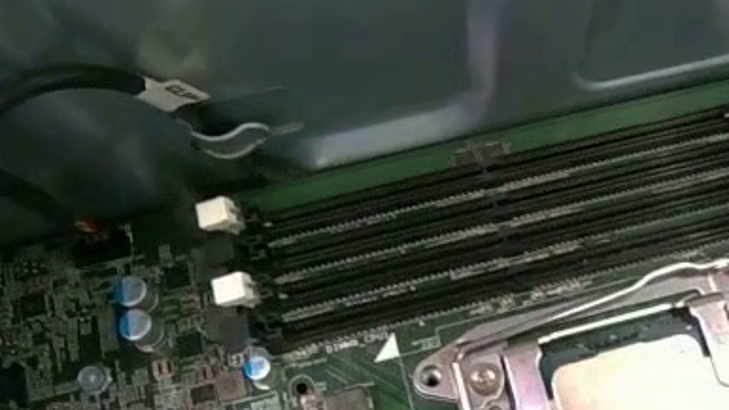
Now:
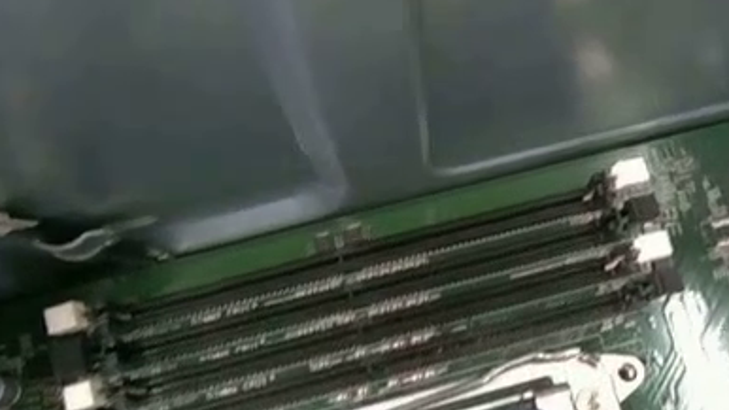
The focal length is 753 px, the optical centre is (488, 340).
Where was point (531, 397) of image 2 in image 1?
[683, 306]
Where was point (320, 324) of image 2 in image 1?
[461, 234]
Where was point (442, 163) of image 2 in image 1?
[591, 77]
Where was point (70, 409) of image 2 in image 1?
[220, 300]
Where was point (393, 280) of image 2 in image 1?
[536, 193]
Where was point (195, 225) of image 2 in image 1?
[339, 137]
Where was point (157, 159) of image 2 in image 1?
[334, 29]
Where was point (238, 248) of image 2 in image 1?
[379, 162]
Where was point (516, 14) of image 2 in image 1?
out of view
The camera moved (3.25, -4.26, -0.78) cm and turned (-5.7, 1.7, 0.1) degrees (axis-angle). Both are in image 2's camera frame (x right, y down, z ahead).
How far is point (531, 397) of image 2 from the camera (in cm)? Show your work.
Match in image 1: (683, 306)
Lens distortion: small
Without the rotation = (683, 306) rotated by (5.7, -1.7, -0.1) degrees = (661, 231)
Parallax in y = 231 − 397 = -166 px
Pixels from centre = 231 − 340 = -109 px
Depth = (focal length × move down − pixels from centre × move ahead) ÷ parallax = (753 × (-4.26) − (-109) × (-0.78)) ÷ (-166) = (-3207.78 − 85.02) ÷ (-166) = -3292.8 ÷ (-166) = 19.8 cm
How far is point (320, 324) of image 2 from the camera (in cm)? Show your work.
Match in image 1: (461, 234)
Lens distortion: small
Without the rotation = (461, 234) rotated by (5.7, -1.7, -0.1) degrees = (438, 156)
Parallax in y = 156 − 324 = -168 px
Pixels from centre = 156 − 340 = -184 px
Depth = (focal length × move down − pixels from centre × move ahead) ÷ parallax = (753 × (-4.26) − (-184) × (-0.78)) ÷ (-168) = (-3207.78 − 143.52) ÷ (-168) = -3351.3 ÷ (-168) = 19.9 cm
